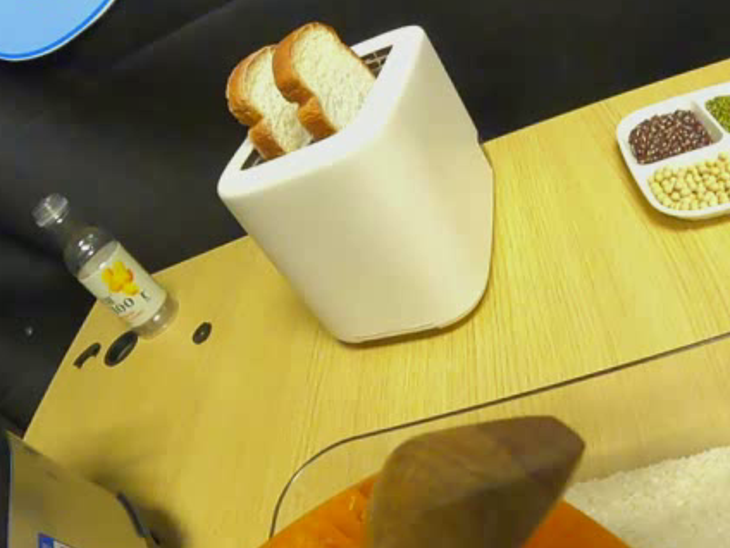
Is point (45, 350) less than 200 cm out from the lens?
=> yes
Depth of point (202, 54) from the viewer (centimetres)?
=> Looks like 55.9 cm.
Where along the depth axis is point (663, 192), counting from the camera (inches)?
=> It's about 13.7 in away.
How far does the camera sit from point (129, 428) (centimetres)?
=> 49.1 cm or so.
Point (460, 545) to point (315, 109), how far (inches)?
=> My estimate is 11.1 in.
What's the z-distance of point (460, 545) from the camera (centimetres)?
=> 8.5 cm or so.
